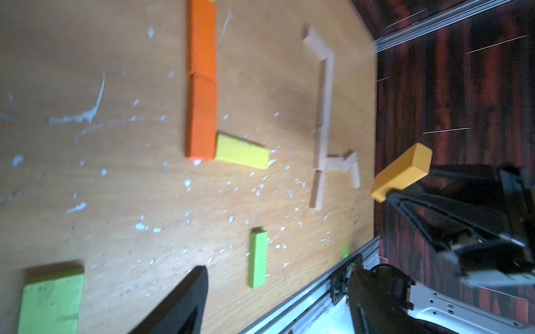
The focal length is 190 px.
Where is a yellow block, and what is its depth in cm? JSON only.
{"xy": [407, 169], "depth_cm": 17.1}
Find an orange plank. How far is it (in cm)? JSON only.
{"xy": [203, 88], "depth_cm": 21.9}
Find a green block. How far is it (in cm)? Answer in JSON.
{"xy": [259, 235], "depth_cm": 28.4}
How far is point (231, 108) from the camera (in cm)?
26.3
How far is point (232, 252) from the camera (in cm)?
26.3
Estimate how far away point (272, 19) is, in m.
0.32
